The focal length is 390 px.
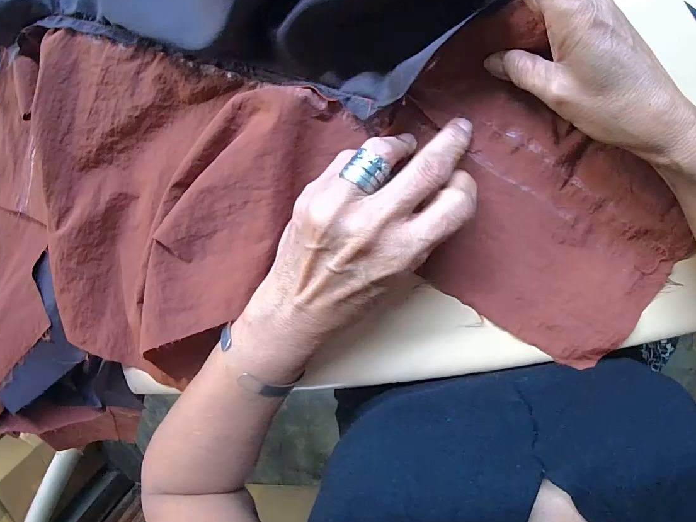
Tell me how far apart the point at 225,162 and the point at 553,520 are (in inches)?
9.62

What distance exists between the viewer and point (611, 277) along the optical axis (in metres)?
0.18

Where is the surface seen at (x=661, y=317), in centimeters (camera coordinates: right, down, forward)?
(19.2, 3.4, 18.0)

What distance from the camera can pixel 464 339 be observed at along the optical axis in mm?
220

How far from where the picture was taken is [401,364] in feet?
0.78

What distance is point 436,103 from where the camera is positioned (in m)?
0.19

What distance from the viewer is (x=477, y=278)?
207mm

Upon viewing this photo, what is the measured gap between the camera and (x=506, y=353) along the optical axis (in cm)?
21.4

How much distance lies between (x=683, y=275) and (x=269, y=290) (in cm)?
24.6

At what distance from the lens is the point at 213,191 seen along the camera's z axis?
200 mm

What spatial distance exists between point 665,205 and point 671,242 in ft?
0.08

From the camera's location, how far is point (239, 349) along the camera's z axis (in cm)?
19.8

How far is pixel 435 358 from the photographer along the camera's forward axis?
0.23m

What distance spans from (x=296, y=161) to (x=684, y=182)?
0.20m

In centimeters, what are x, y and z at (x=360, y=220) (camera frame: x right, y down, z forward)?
(0.5, -1.7, 16.3)

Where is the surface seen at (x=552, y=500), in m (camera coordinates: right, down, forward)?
(0.093, 0.118, 0.142)

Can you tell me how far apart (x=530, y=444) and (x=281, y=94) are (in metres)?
0.22
